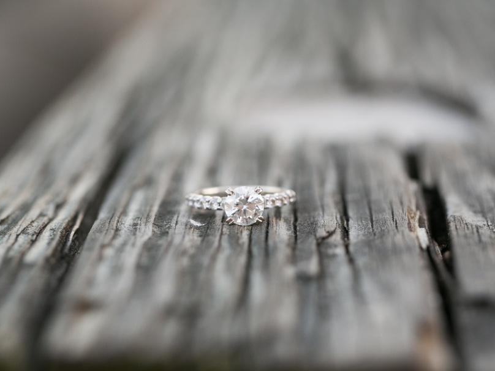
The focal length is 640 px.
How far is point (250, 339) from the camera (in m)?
0.08
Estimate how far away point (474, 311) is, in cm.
8.7
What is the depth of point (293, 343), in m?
0.08
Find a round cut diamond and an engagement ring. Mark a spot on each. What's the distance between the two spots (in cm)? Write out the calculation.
Round cut diamond: pixel (244, 206), depth ≈ 11.8 cm
Engagement ring: pixel (241, 201), depth ≈ 11.8 cm
Difference across the image ≈ 0.1 cm
Depth difference = 11.8 − 11.8 = 0.0 cm
Distance = √(difference across the image² + depth difference²) = √(0.1² + 0.0²) = 0.1 cm
